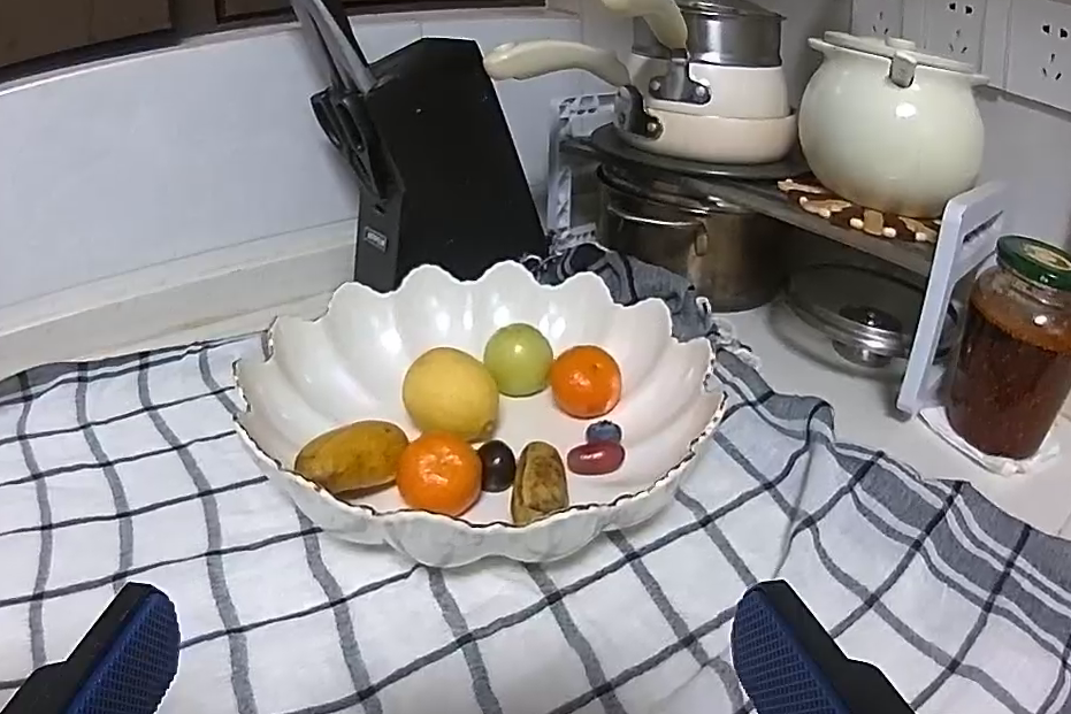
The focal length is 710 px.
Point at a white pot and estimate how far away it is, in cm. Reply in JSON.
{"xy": [887, 135], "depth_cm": 42.7}
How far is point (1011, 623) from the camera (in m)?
0.28
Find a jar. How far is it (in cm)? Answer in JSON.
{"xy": [1019, 365], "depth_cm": 37.1}
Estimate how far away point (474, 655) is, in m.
0.32
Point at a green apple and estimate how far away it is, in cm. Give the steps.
Position in the image: (518, 357)
Opposite edges: (503, 327), (536, 394)
Size in the image = √((536 − 503)² + (394 − 327)²) = 75 px
Actual size ≈ 5.1 cm
Distance from the camera = focal length × actual size ÷ size in the image = 710 × 5.1 ÷ 75 = 48.3 cm
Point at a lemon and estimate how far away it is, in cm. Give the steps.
Position in the image: (450, 390)
Opposite edges: (401, 385), (500, 402)
Size in the image = √((500 − 401)² + (402 − 385)²) = 100 px
Actual size ≈ 6.1 cm
Distance from the camera = focal length × actual size ÷ size in the image = 710 × 6.1 ÷ 100 = 43.3 cm
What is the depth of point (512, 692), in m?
0.30
